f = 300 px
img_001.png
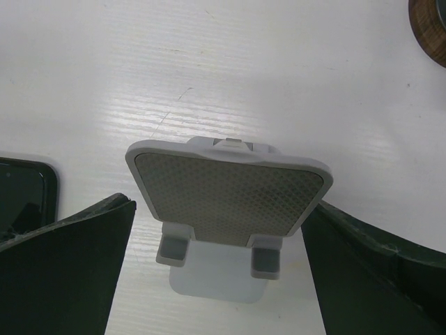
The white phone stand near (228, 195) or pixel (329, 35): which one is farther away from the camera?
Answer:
Pixel (329, 35) is the farther one.
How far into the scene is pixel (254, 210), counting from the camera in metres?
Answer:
Pixel (254, 210) sits about 0.116 m away.
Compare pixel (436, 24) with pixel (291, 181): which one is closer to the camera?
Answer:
Going with pixel (291, 181).
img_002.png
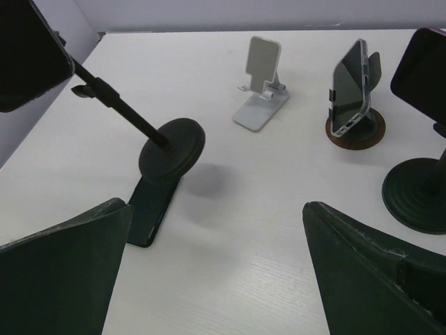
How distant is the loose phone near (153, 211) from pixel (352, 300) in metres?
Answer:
They're about 0.452 m apart.
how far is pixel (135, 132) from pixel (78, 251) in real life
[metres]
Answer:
Around 0.576 m.
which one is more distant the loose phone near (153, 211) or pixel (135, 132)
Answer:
Probably pixel (135, 132).
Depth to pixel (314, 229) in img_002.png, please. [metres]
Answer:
Pixel (314, 229) in img_002.png sits about 0.132 m away.
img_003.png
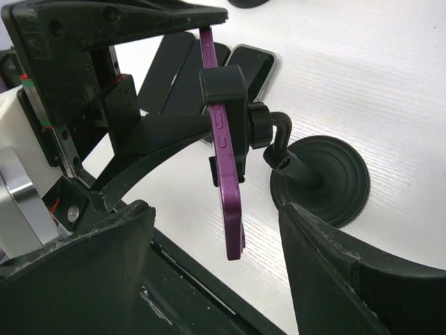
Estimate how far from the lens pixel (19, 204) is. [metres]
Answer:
Estimated at 0.131 m.
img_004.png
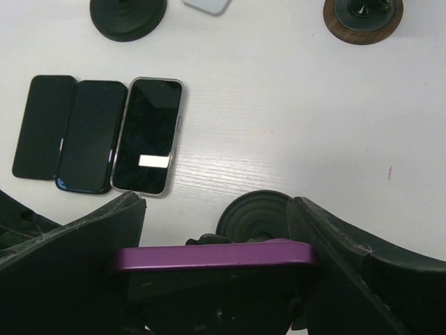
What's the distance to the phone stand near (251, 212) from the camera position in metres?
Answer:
0.339 m from the camera.
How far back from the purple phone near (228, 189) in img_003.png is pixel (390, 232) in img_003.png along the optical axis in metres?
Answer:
I'd say 0.189 m.
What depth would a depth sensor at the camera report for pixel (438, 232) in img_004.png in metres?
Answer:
0.319 m from the camera.
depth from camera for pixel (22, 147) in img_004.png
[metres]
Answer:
It's 0.404 m away.
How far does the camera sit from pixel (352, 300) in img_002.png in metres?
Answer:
It's roughly 0.095 m from the lens.
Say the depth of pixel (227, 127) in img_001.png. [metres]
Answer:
Somewhere near 0.208 m.
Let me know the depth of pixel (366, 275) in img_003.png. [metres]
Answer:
Roughly 0.062 m.
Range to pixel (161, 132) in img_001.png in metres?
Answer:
Roughly 0.209 m from the viewpoint.
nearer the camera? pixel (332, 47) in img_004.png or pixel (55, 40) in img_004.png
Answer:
Closer: pixel (332, 47) in img_004.png
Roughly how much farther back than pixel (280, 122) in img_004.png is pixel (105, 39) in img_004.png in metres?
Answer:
My estimate is 0.059 m.
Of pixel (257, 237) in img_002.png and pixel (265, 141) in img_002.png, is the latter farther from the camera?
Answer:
yes
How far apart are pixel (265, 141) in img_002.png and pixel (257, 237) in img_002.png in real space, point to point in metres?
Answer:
That's roughly 0.178 m.
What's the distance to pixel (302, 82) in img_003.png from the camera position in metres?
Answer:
Depth: 0.389 m.
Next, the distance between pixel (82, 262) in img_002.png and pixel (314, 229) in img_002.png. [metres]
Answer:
Somewhere around 0.093 m.
